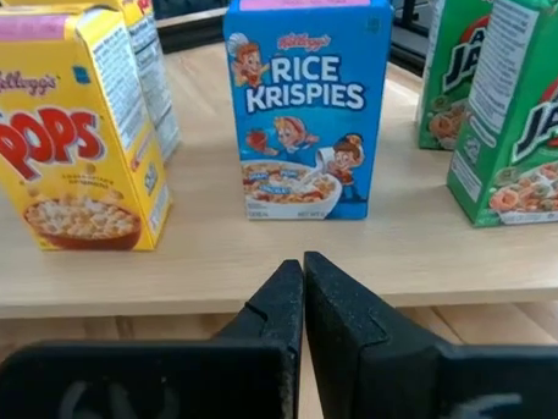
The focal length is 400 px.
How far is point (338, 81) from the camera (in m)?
0.175
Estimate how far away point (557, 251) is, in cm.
21.1
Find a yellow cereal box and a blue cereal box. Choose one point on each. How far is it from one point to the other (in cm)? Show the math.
Yellow cereal box: at (32, 65), depth: about 16.4 cm
Blue cereal box: at (305, 28), depth: about 16.2 cm
Offset in the image plane: about 11.3 cm
Depth offset = 16.4 - 16.2 = 0.2 cm
Total distance = sqrt(offset in the image plane^2 + depth offset^2) = sqrt(11.3^2 + 0.2^2) = 11.3 cm
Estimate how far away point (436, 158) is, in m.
0.284
